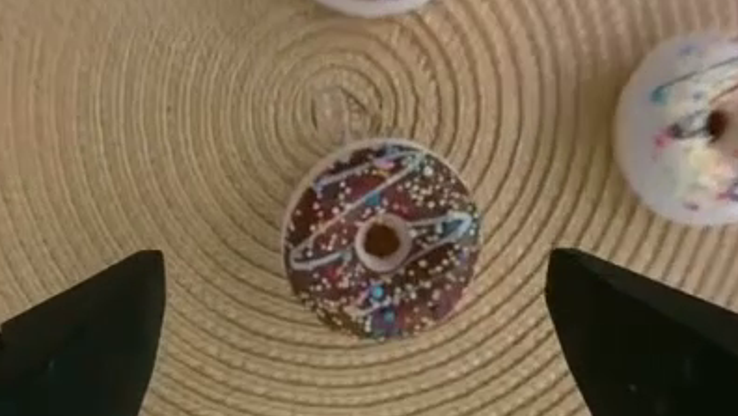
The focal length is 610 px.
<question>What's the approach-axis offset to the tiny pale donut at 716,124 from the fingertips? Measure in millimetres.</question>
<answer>51 millimetres in the pointing direction.</answer>
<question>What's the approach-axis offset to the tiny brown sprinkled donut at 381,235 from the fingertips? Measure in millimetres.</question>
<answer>37 millimetres in the pointing direction.</answer>
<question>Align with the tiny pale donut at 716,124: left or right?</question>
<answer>Hmm, right.</answer>
